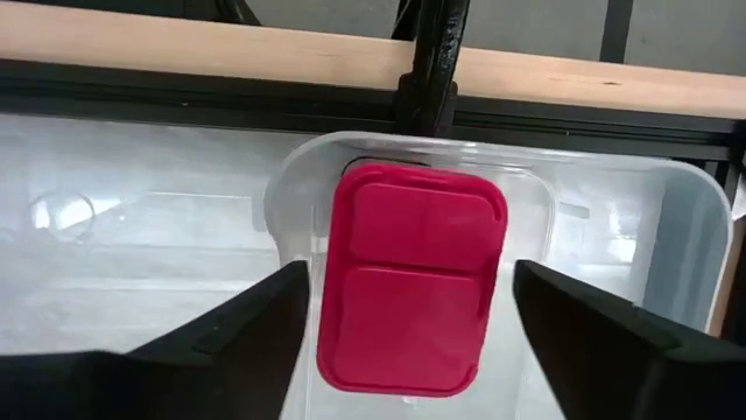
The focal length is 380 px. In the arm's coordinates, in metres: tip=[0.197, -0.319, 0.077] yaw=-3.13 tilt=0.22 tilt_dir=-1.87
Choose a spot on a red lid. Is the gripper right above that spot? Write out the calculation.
Red lid: pixel (417, 216)
Going straight down, the gripper lands at: (416, 276)
Offset right in the picture ≈ -0.001 m
Offset up in the picture ≈ 0.018 m
Picture right, in the arm's axes = (cos(yaw), sin(yaw)) = (cos(-3.13), sin(-3.13)) = (-1.000, -0.012)
Picture up, in the arm's axes = (-sin(yaw), cos(yaw)) = (0.012, -1.000)
Move = offset right × picture right + offset up × picture up = -0.001 × (-1.000, -0.012) + 0.018 × (0.012, -1.000) = (0.001, -0.018) m
New position = tip + move = (0.197, -0.319) + (0.001, -0.018) = (0.198, -0.337) m
Length of the move = √(0.001² + (-0.018)²) = 0.018 m
Lined up (within 0.02 m)? 0.018 < 0.02, so yes
